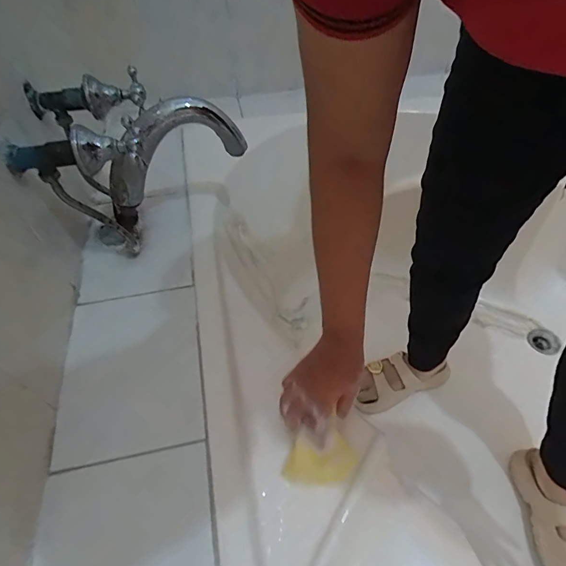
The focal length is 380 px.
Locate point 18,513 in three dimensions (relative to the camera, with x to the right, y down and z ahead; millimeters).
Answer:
(-291, 254, 418)

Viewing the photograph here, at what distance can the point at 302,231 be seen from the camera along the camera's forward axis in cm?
105.8

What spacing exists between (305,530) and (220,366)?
0.741 feet

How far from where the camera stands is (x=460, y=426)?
90.4cm

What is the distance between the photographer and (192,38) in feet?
2.97

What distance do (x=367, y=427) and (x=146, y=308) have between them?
0.37 metres

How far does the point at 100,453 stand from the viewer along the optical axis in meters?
0.46

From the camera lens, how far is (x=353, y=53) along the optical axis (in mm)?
319

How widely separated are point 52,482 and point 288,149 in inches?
32.02

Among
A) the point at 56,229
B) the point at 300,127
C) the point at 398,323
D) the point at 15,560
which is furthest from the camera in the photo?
the point at 398,323

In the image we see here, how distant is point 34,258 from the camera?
1.913ft

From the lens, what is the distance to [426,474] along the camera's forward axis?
857mm

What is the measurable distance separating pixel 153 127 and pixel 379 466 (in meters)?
0.57

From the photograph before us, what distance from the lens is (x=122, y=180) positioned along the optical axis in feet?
2.00

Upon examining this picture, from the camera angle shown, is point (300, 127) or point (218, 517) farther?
point (300, 127)

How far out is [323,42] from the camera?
1.035 ft

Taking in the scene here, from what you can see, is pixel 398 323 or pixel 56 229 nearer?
pixel 56 229

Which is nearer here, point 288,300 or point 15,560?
point 15,560

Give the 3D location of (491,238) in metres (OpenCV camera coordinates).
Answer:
(0.307, -0.065, 0.558)

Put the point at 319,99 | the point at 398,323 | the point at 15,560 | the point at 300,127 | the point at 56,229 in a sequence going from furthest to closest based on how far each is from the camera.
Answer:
the point at 398,323 → the point at 300,127 → the point at 56,229 → the point at 15,560 → the point at 319,99

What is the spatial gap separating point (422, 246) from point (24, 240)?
61.3 cm

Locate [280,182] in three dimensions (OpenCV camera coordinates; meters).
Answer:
(-0.006, -0.246, 0.935)

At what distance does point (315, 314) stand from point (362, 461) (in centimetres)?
62.7
